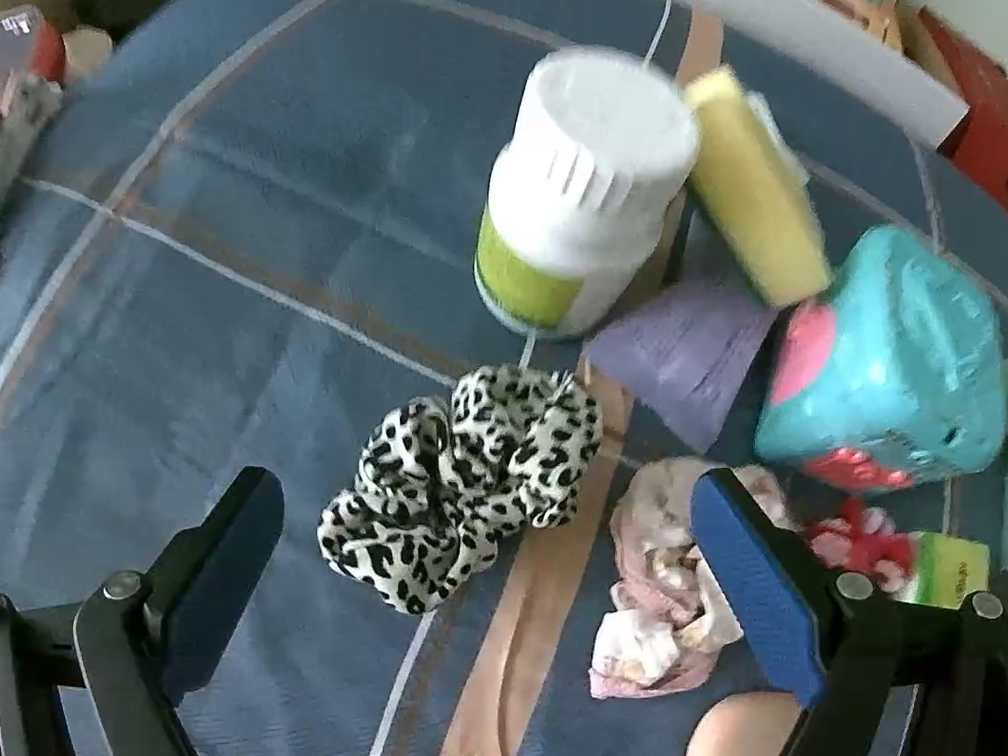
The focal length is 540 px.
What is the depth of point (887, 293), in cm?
13.7
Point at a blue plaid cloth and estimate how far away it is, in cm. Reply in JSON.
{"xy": [241, 267], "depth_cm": 20.4}
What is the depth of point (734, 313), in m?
0.197
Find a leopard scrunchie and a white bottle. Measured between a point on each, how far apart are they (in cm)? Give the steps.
Leopard scrunchie: pixel (460, 487), depth: about 15.5 cm
White bottle: pixel (583, 197), depth: about 13.6 cm
Offset in the image plane: about 8.7 cm
Depth offset = 15.5 - 13.6 = 1.9 cm
Total distance = sqrt(offset in the image plane^2 + depth offset^2) = sqrt(8.7^2 + 1.9^2) = 8.9 cm
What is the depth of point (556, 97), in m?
0.132
